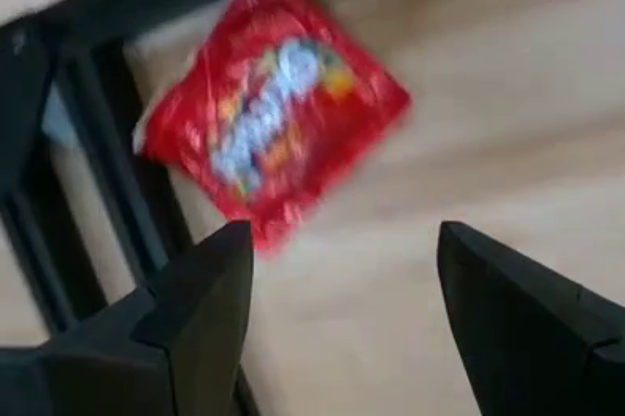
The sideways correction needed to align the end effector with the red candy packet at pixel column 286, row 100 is 1.7 centimeters to the left.
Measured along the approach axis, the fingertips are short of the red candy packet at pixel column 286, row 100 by 7.4 centimeters.
